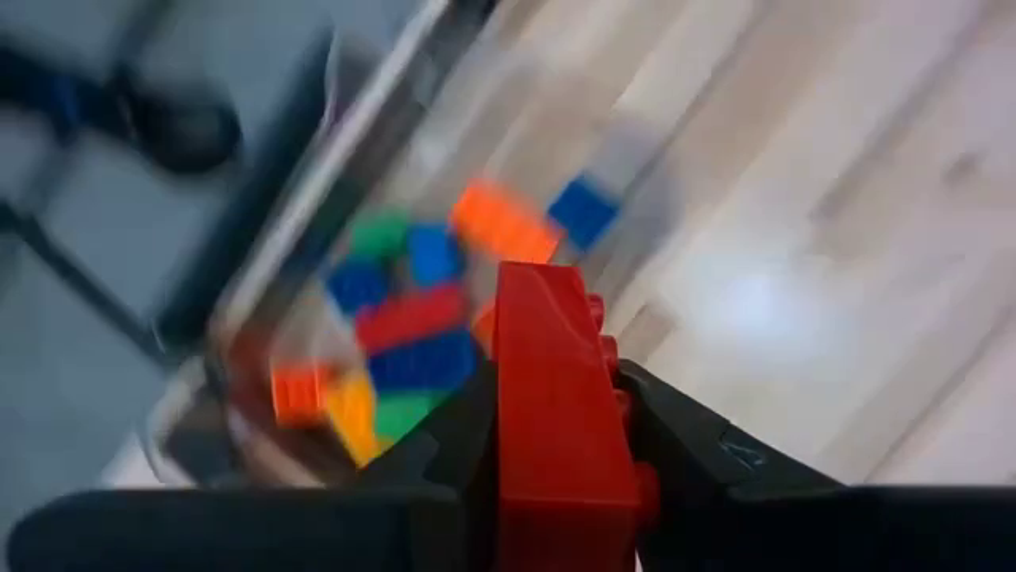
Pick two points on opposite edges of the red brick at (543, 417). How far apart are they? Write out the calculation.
True size ≈ 1.9 cm
Opposite edges: (498, 418), (622, 416)
Apparent size = √((622 − 498)² + (418 − 416)²) = 124 px
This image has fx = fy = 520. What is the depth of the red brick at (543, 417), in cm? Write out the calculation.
Distance from the camera = focal length × true size ÷ apparent size = 520 × 1.9 ÷ 124 = 8.0 cm
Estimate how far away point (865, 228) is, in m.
0.30
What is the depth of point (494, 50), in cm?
33.1
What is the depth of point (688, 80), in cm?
31.3
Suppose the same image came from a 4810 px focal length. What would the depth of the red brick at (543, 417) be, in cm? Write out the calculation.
Distance from the camera = focal length × true size ÷ apparent size = 4810 × 1.9 ÷ 124 = 73.7 cm
